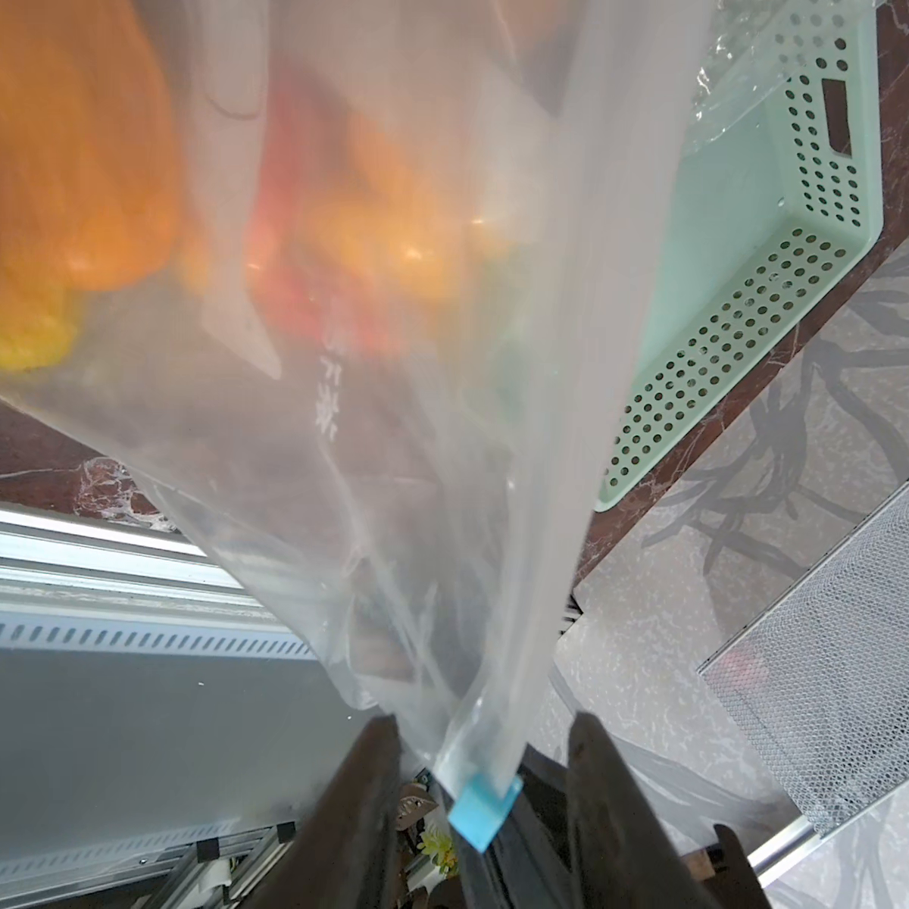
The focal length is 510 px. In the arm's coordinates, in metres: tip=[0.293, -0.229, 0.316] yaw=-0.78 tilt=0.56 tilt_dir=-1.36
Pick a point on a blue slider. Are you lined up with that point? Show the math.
Blue slider: at (482, 816)
Where the gripper would land: (233, 201)
Offset right in the image ≈ -0.003 m
Offset up in the image ≈ -0.020 m
Image right, in the arm's axes = (cos(yaw), sin(yaw)) = (cos(-0.78), sin(-0.78)) = (0.711, -0.703)
Image up, in the arm's axes = (-sin(yaw), cos(yaw)) = (0.703, 0.711)
Move = offset right × image right + offset up × image up = -0.003 × (0.711, -0.703) + (-0.020) × (0.703, 0.711) = (-0.016, -0.012) m
Target = tip + move = (0.293, -0.229) + (-0.016, -0.012) = (0.277, -0.241) m
Length of the move = √((-0.016)² + (-0.012)²) = 0.02000 m
Lined up (within 0.02 m)? 0.02000 ≥ 0.02, so no
